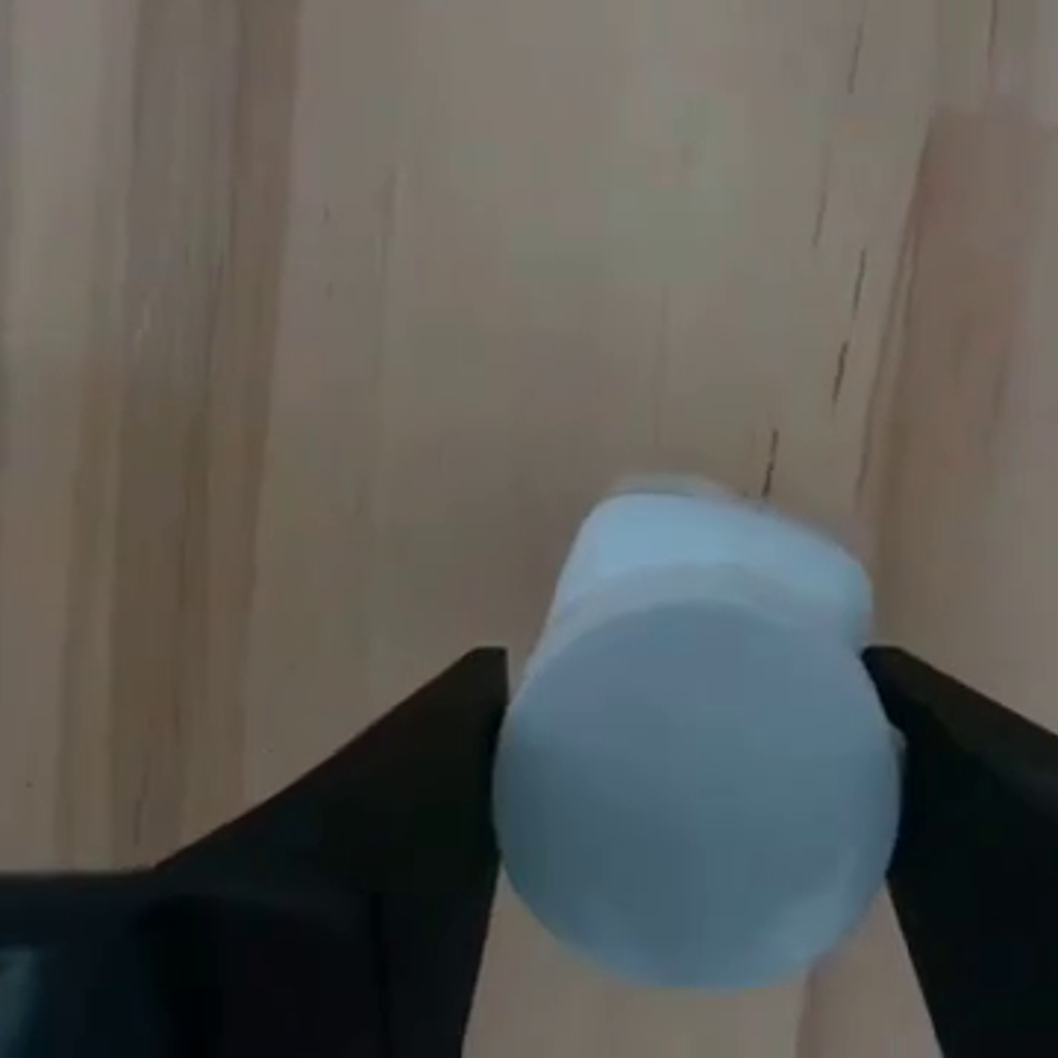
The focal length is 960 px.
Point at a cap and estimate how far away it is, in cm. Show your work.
Position in the image: (574, 768)
Endpoints: (520, 675), (898, 821)
Span in pixels = sqrt((898 - 520)^2 + (821 - 675)^2) = 405 px
Real span: about 3.7 cm
Depth = focal length * real span / span in pixels = 960 * 3.7 / 405 = 8.8 cm
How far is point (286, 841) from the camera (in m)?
0.063
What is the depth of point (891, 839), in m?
0.089
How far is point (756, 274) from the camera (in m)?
0.169
